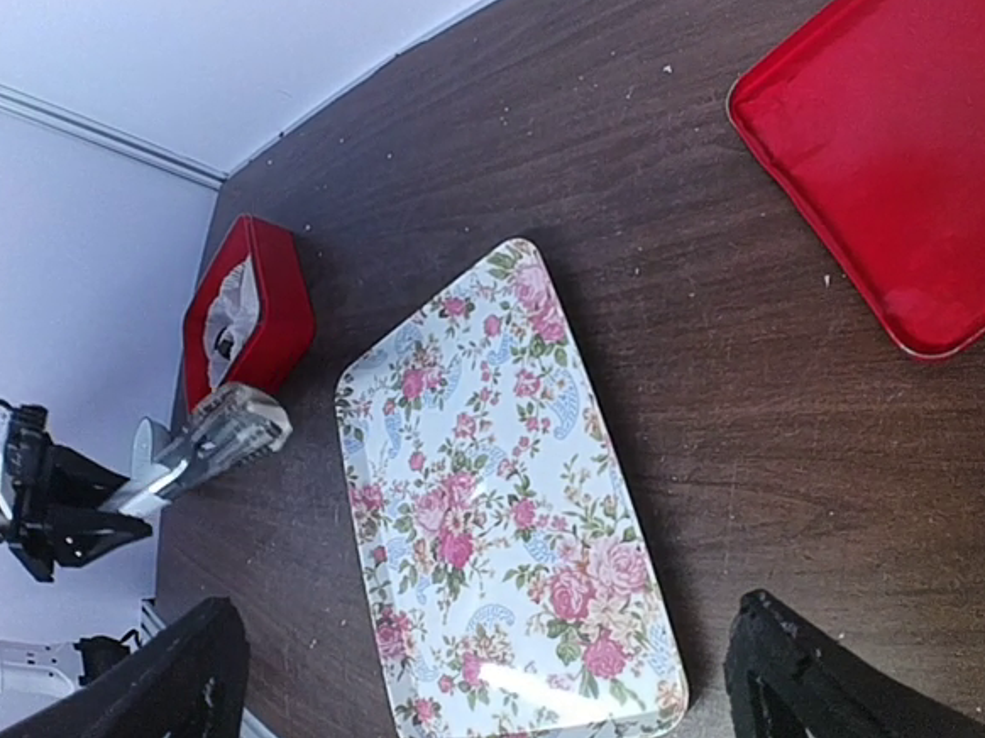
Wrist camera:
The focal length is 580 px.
Laterally, the floral tray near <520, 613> lies away from the gripper tips by 2.2cm right.
In the camera picture, the vertical way to aim at the red lid near <877, 114> is up.
The side-to-side move that centers the gripper on the red lid near <877, 114> is 19.8cm right.
The floral tray sits 29.9cm from the camera.
